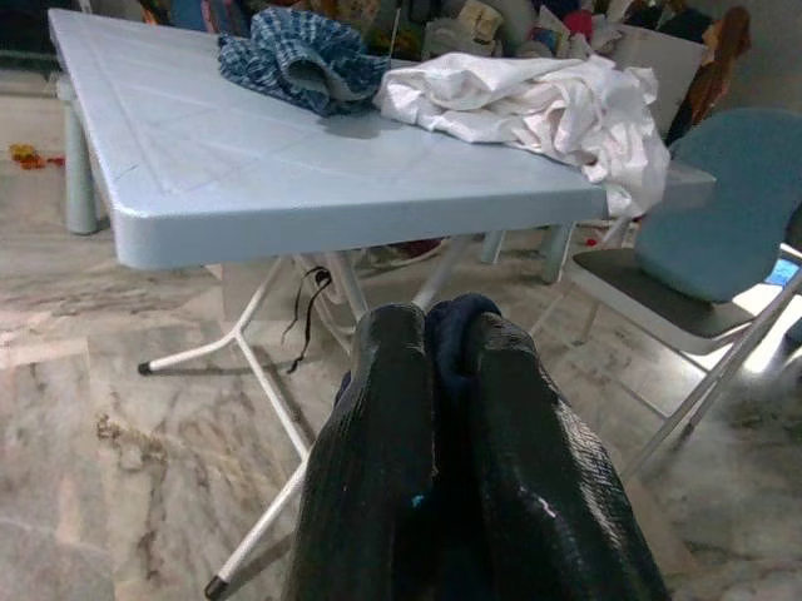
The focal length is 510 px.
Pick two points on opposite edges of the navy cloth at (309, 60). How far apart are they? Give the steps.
True size ≈ 15.6 cm
Edges: (248, 38), (379, 86)
Apparent size = √((379 − 248)² + (86 − 38)²) = 140 px
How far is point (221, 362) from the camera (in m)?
1.184
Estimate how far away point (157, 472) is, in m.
0.931
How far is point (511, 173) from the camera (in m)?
0.540
